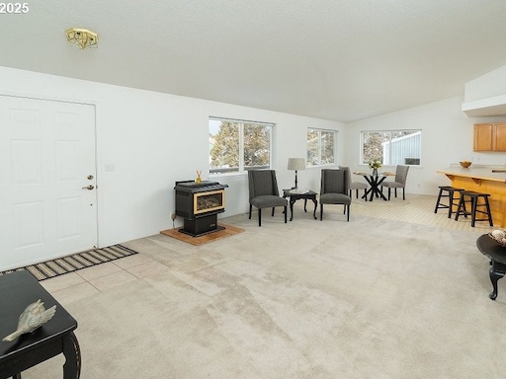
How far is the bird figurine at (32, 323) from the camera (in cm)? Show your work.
Endpoints: (3, 341), (54, 304)
Real span ≈ 26.2 cm
Apparent span = √((54 − 3)² + (341 − 304)²) = 63 px
Focal length ≈ 310 px
Depth = focal length × real span / apparent span = 310 × 26.2 / 63 = 128.9 cm
